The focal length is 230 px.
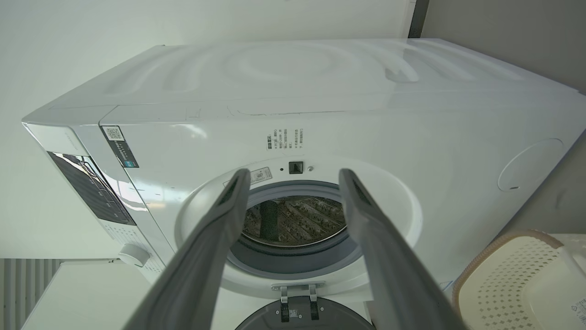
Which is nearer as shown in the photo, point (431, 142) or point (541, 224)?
point (431, 142)

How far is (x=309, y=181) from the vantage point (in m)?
0.374

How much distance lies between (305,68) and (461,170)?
0.322m

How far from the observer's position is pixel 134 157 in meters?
0.301

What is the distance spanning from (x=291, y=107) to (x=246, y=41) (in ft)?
1.940

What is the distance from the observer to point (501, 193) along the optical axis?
39.9cm

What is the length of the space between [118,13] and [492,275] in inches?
45.95

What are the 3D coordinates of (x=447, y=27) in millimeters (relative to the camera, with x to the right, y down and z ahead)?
(456, -392, 641)

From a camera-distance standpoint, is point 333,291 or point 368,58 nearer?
point 368,58

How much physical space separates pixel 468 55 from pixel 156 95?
0.662 meters

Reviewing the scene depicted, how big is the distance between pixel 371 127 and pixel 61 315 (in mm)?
1738

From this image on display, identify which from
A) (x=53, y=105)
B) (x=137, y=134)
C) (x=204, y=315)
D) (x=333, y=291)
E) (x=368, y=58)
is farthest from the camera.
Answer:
(x=333, y=291)

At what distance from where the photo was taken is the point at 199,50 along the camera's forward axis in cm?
58.3

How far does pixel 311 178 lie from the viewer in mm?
370

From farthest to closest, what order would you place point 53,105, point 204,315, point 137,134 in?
point 53,105
point 137,134
point 204,315

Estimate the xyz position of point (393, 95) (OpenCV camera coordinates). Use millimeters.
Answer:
(142, -93, 315)

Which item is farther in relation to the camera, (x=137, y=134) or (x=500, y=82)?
(x=500, y=82)

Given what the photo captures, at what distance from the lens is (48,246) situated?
125.9 cm

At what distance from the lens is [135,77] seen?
39.5 centimetres

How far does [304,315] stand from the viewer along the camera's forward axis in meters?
0.559

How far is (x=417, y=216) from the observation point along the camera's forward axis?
43.0 cm

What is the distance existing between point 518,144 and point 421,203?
0.166m

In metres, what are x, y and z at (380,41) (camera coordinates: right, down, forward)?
(0.266, -0.359, 0.668)
